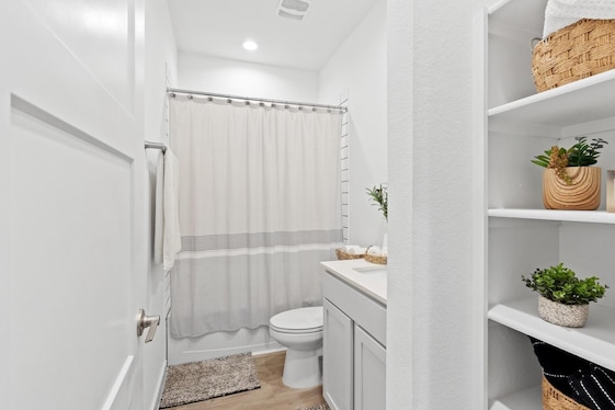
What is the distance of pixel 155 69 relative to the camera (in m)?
1.84

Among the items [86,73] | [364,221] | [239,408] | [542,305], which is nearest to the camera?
[86,73]

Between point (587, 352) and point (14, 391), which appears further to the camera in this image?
point (587, 352)

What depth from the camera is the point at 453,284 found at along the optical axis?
920 mm

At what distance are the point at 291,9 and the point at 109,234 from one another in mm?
2196

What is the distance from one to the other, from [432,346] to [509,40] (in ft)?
3.10

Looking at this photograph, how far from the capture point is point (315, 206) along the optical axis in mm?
2794

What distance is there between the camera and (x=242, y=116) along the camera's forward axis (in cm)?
261

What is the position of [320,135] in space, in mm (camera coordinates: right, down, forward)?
(118, -610, 2798)

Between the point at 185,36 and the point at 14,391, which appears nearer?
the point at 14,391

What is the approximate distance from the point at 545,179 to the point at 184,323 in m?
2.49

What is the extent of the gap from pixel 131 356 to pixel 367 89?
2.19m

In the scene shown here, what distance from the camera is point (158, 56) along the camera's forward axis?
1.93m

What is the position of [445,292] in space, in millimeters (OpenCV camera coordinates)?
(398, 251, 912)

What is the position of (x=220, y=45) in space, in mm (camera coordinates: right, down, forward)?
(-753, -1390, 2791)

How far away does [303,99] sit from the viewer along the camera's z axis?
3294 millimetres

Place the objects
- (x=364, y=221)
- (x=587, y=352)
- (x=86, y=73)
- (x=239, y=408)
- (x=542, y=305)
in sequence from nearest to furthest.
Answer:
(x=86, y=73) < (x=587, y=352) < (x=542, y=305) < (x=239, y=408) < (x=364, y=221)

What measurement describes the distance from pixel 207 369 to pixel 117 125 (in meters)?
2.27

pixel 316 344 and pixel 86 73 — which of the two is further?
pixel 316 344

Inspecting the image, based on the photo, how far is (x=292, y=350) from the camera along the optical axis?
2.19 m

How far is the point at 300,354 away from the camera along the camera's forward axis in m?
2.17

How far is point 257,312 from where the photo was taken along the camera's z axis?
8.77 ft

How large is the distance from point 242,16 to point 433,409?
8.53 feet
